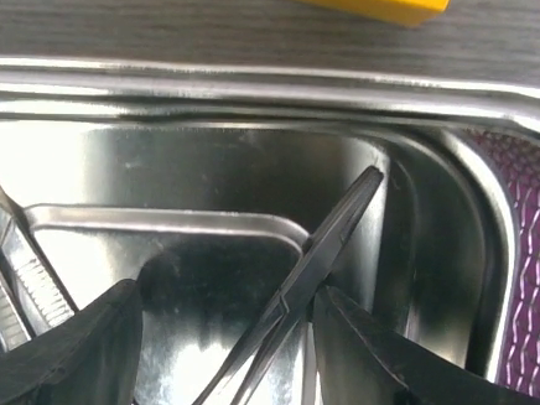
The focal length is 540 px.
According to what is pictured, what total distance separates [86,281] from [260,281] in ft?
0.17

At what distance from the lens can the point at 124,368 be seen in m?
0.12

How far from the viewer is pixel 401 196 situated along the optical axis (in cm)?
14.7

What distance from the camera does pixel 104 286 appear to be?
154 mm

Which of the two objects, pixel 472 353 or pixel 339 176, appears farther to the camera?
pixel 339 176

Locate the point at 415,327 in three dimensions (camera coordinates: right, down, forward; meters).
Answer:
(0.040, 0.035, 0.149)

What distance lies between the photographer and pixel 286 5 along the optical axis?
0.476 feet

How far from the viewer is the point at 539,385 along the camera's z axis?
99mm

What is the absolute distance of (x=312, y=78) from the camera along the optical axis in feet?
0.29

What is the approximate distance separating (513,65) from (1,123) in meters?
0.14

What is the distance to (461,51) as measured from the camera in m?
0.14

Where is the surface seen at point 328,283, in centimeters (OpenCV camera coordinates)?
(1.6, 2.3, 15.2)

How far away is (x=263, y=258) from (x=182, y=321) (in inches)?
1.21

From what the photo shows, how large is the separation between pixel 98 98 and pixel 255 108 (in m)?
0.03

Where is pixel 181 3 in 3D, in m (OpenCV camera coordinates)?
(-0.024, -0.053, 0.146)

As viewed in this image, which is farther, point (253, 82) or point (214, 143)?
point (214, 143)

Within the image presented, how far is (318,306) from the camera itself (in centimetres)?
13.5

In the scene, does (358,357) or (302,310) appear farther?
(302,310)

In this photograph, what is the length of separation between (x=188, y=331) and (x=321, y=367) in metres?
0.04

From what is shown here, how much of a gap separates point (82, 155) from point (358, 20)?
0.08 metres

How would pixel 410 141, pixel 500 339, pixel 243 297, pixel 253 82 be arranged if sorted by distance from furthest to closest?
pixel 243 297
pixel 410 141
pixel 500 339
pixel 253 82

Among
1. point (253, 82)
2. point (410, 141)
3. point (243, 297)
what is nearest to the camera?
point (253, 82)

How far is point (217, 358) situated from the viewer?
0.518 ft
